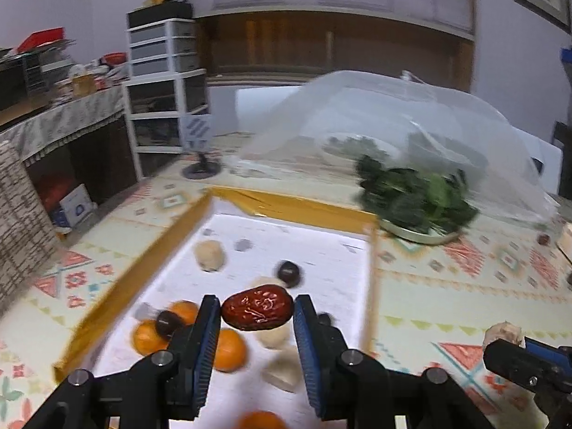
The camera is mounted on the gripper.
Question: A gripper starting at the camera moves straight at a fixed speed. Which of the dark round fruit at [289, 274] or the red date takes less time to reach?
Answer: the red date

Question: With fake shallow focus locked on the nearest part of the scene, which of the dark round fruit at [289, 274] or the red date would look crisper?
Answer: the red date

